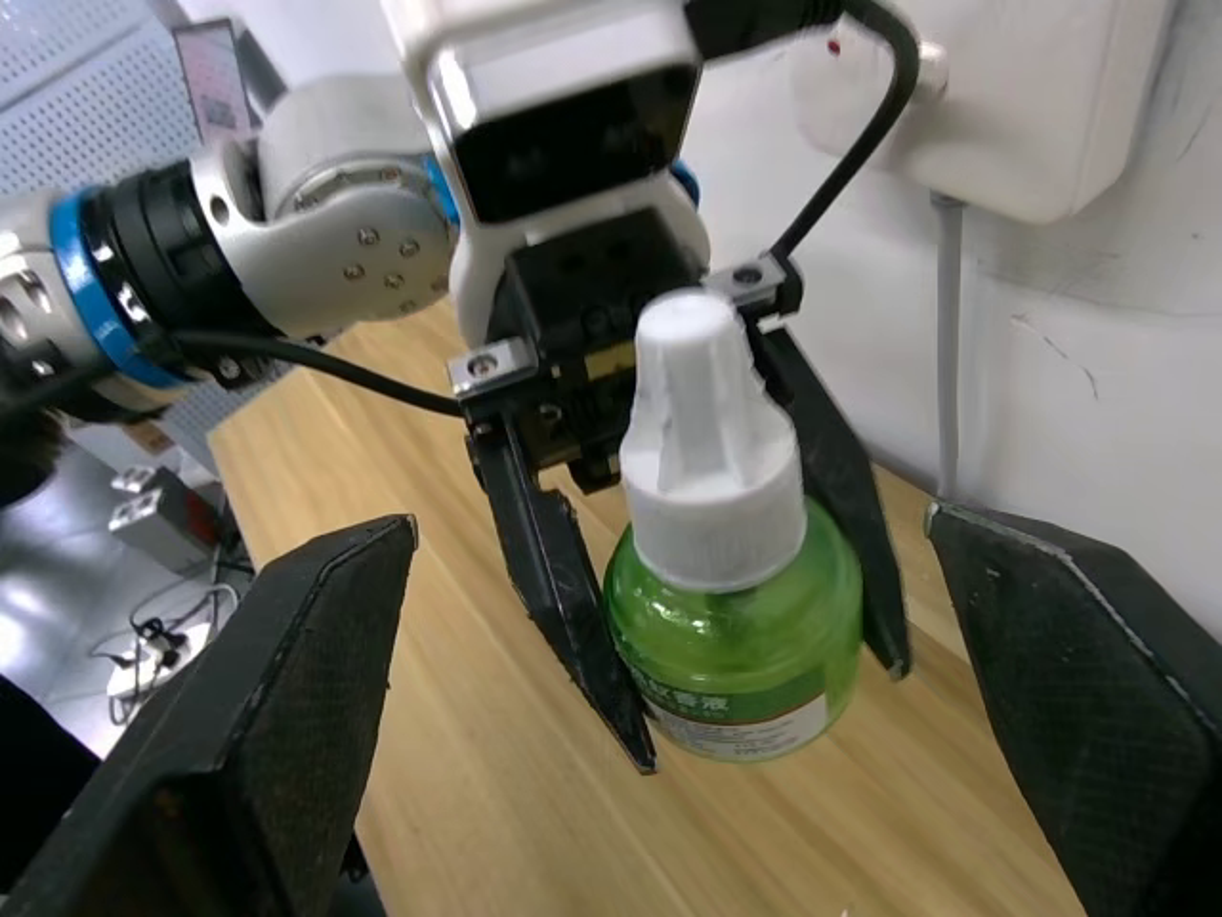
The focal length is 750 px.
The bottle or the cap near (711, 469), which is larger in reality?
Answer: bottle
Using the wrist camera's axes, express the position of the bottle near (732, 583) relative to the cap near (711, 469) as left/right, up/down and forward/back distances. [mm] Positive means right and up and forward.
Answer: (4, -16, 9)
